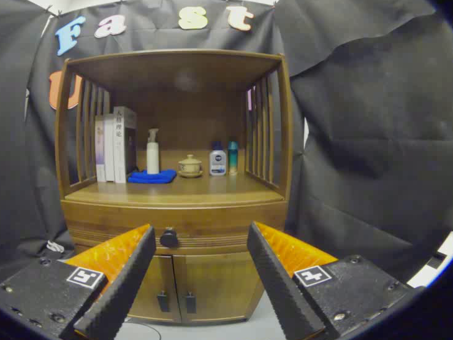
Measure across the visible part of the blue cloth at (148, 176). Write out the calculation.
Real size: about 14.7 cm
Opposite edges: (130, 176), (175, 176)
Size in the image = 175 - 130 = 45 px
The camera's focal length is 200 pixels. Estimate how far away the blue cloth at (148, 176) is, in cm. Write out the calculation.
Distance from the camera = focal length * real size / size in the image = 200 * 14.7 / 45 = 65.3 cm
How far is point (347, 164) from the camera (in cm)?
67.2
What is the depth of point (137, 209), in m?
0.390
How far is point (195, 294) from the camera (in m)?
0.408
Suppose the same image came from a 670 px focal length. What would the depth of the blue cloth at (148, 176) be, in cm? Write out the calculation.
Distance from the camera = focal length * real size / size in the image = 670 * 14.7 / 45 = 218.9 cm
